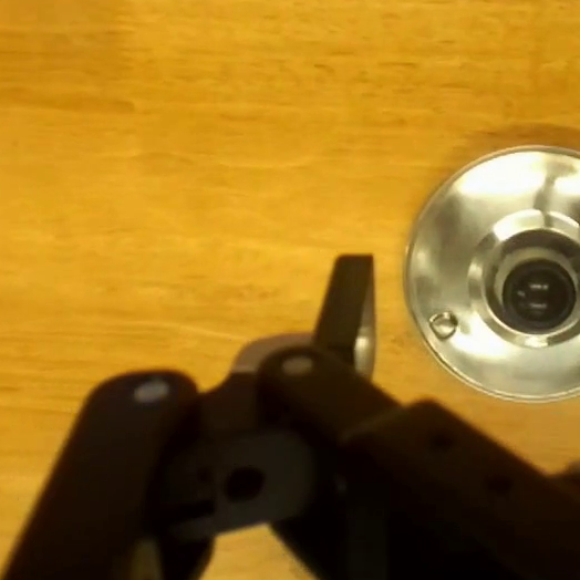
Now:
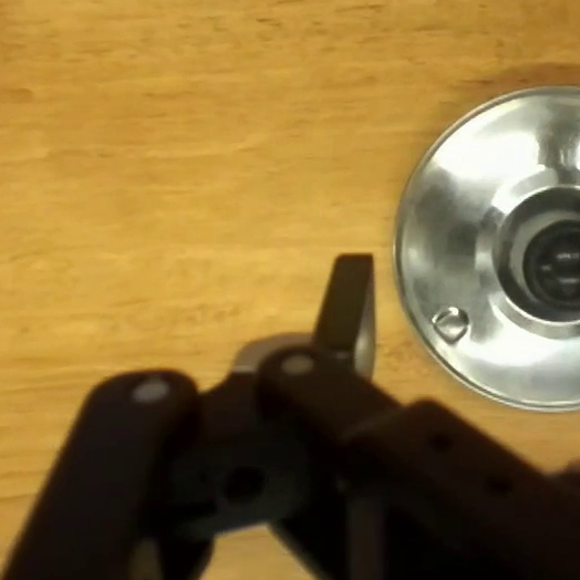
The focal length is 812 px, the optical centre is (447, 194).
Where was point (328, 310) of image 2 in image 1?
on the gripper
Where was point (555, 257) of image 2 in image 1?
[528, 286]
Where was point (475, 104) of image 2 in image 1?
[483, 152]
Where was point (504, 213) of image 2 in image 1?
[497, 240]
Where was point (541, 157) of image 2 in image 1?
[529, 203]
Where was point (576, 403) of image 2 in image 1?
[538, 398]
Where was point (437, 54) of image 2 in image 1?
[457, 107]
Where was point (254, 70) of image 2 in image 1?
[308, 105]
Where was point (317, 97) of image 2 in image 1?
[356, 132]
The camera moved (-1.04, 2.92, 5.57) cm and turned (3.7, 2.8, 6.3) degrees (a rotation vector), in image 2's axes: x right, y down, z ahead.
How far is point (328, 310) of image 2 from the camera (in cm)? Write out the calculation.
In image 1: it moves with the camera, so can't triangulate
Depth by eye ≈ 13.3 cm
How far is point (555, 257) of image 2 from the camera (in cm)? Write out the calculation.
In image 1: (528, 286)
Lens distortion: small
With the camera's turn undone = (528, 286) rotated by (-3.7, -2.8, -6.3) degrees = (501, 332)
Parallax in y = 332 - 257 = 75 px
Pixels from centre = 332 - 194 = 138 px
Depth = (focal length · move down - pixels from centre · move ahead) / parallax = (812 · 2.92 - 138 · 5.57) / 75 = (2371.04 - 768.66) / 75 = 1602.38 / 75 = 21.4 cm
